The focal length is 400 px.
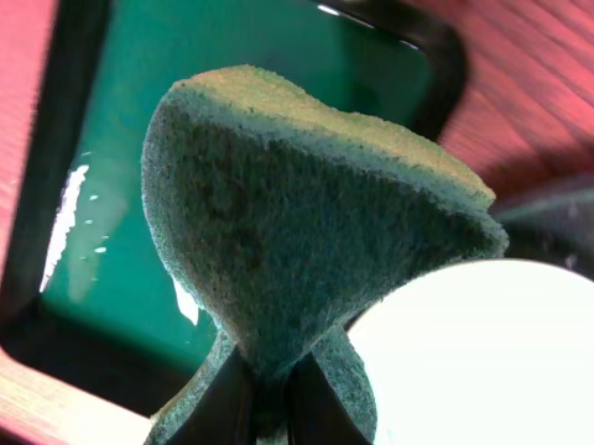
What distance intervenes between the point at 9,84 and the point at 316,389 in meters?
0.264

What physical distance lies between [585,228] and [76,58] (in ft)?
0.967

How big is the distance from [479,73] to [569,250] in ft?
0.377

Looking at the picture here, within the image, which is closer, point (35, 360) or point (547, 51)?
point (547, 51)

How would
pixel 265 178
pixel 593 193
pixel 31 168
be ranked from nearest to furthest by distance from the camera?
pixel 265 178, pixel 31 168, pixel 593 193

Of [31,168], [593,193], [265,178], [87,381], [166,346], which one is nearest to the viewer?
[265,178]

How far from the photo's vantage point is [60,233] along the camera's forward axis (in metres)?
0.255

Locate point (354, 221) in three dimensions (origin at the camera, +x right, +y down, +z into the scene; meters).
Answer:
(0.010, 0.000, 0.074)

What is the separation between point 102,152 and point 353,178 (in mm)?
212

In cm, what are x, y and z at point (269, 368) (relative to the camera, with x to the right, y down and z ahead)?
(-0.6, 2.9, 8.0)

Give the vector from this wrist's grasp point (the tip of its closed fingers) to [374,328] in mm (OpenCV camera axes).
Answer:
(55, 32, 159)

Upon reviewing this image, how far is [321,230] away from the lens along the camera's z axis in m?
0.074

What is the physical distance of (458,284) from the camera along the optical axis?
24.3cm

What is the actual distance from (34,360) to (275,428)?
0.238 m

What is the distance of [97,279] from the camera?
266 millimetres

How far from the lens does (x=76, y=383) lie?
24.7 cm

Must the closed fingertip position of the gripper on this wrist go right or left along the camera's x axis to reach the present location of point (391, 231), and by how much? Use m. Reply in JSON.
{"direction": "right", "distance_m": 0.025}

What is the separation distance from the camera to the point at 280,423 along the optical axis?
0.269 feet

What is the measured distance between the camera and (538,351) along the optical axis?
259 mm

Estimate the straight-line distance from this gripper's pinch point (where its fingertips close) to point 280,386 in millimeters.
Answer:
15

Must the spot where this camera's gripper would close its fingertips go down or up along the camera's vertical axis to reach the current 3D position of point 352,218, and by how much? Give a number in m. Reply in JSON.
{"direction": "up", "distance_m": 0.035}

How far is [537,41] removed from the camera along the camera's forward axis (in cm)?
21.1

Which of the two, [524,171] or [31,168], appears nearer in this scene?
[31,168]

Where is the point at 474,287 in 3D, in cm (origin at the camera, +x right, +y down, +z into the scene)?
(10.4, 3.8, 24.4)

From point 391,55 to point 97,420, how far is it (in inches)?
13.29

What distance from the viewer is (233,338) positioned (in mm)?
82

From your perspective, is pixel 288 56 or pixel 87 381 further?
pixel 87 381
